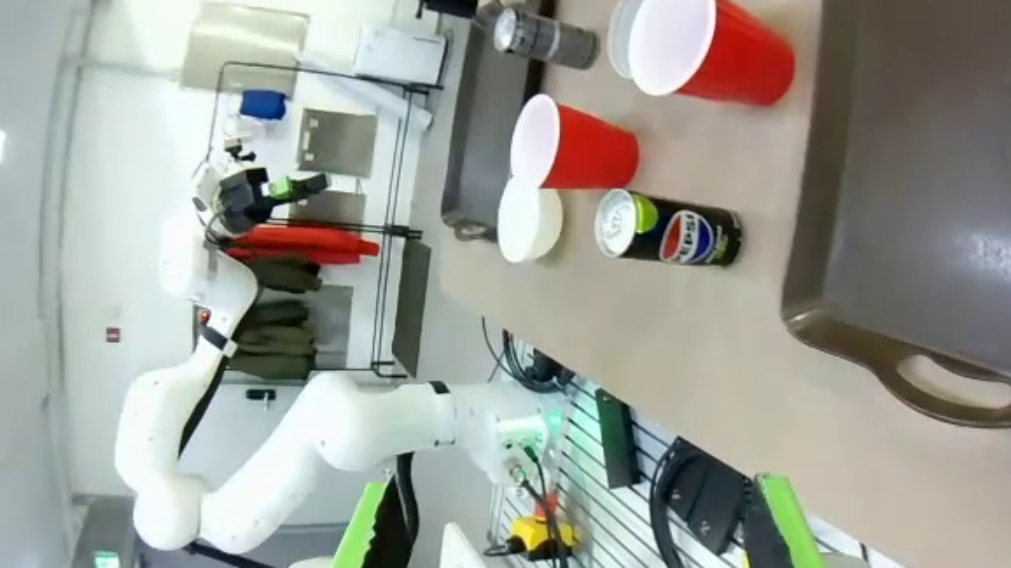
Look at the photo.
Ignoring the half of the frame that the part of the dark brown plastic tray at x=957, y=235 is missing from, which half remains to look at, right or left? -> Right.
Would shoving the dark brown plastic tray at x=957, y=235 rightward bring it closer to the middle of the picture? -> No.
